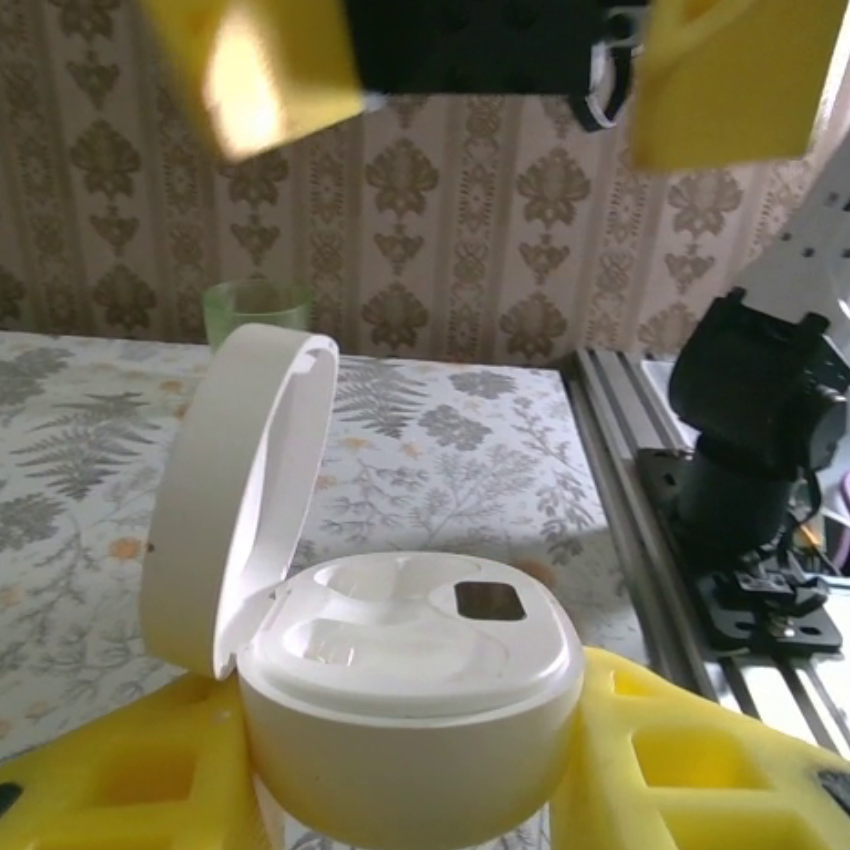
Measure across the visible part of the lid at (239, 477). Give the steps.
Actual span ≈ 3.8 cm
Edges: (180, 665), (286, 331)
Span in the image = √((286 - 180)² + (665 - 331)²) = 350 px
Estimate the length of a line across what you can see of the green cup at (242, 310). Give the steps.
Actual span ≈ 8.4 cm
Edges: (205, 319), (310, 296)
Span in the image = √((310 - 205)² + (319 - 296)²) = 107 px
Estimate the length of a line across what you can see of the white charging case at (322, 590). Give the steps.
Actual span ≈ 5.1 cm
Edges: (183, 429), (520, 820)
Span in the image = √((520 - 183)² + (820 - 429)²) = 516 px
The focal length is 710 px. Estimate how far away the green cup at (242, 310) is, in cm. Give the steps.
Depth = focal length × actual span / span in the image = 710 × 8.4 / 107 = 55.7 cm
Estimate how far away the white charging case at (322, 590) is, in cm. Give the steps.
Depth = focal length × actual span / span in the image = 710 × 5.1 / 516 = 7.0 cm
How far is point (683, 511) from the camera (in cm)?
45.2
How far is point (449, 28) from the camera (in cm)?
16.5
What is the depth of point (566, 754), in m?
0.07
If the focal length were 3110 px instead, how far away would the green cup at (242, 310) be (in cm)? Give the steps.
Depth = focal length × actual span / span in the image = 3110 × 8.4 / 107 = 244.1 cm
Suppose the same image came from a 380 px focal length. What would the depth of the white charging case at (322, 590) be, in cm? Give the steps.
Depth = focal length × actual span / span in the image = 380 × 5.1 / 516 = 3.8 cm
